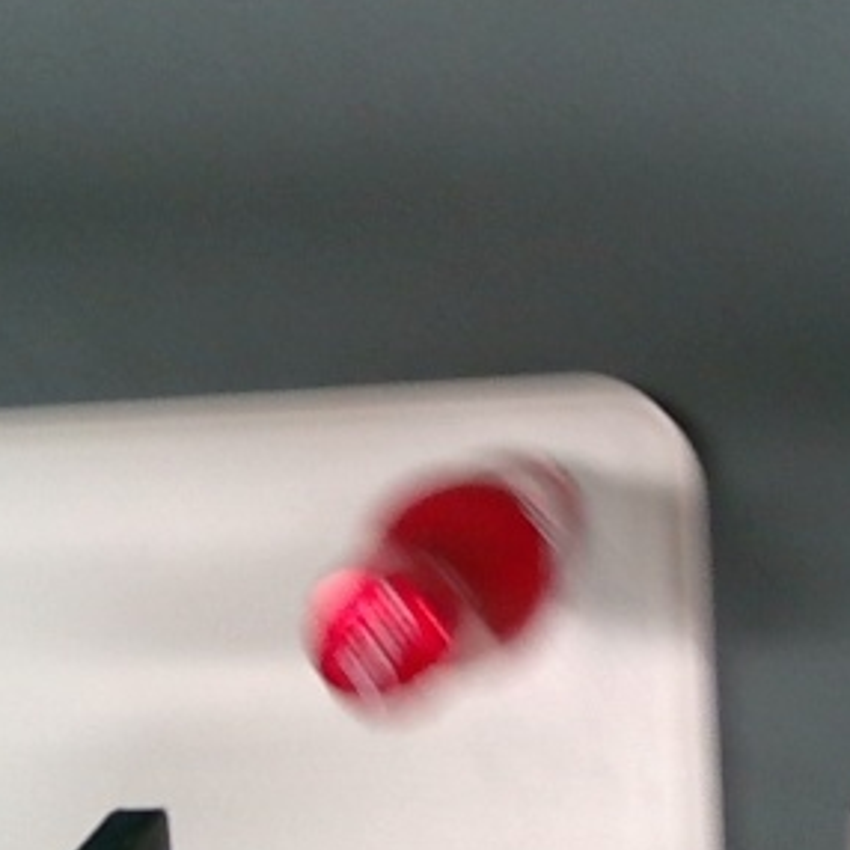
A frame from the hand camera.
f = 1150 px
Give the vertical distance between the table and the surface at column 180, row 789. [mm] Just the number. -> 0
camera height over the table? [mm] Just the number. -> 394
